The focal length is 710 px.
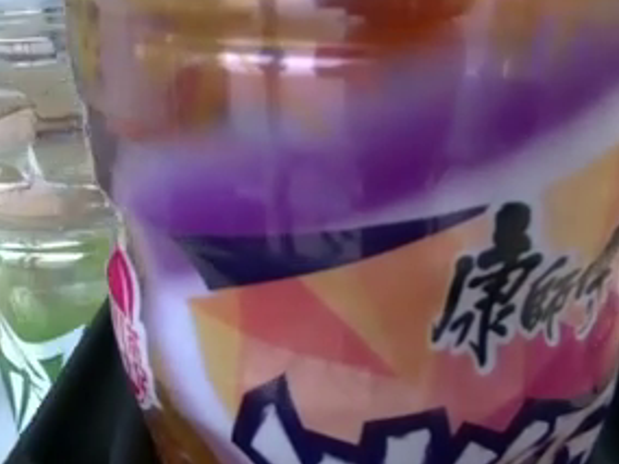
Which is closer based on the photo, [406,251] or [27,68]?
[406,251]

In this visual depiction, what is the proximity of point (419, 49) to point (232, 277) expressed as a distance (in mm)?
25

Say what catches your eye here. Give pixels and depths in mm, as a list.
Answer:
- tea bottle (391, 240): 60 mm

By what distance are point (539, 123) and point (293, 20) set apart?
0.02 metres

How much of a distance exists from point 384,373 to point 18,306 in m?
0.11

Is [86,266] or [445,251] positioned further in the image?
[86,266]

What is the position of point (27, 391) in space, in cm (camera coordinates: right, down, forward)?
(-6.7, 3.8, 16.4)

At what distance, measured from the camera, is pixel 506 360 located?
0.07m

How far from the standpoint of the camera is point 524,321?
0.07m

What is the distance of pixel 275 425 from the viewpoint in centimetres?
6.9

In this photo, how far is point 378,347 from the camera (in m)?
0.06

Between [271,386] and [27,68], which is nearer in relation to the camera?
[271,386]

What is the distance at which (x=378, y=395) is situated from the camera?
2.60 inches

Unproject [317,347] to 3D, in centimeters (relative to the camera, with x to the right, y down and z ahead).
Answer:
(0.1, 1.1, 6.4)

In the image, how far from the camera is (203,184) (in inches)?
2.40

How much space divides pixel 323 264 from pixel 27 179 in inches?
3.97

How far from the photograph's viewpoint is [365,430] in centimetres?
6.8

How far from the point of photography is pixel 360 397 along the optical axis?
0.07 meters
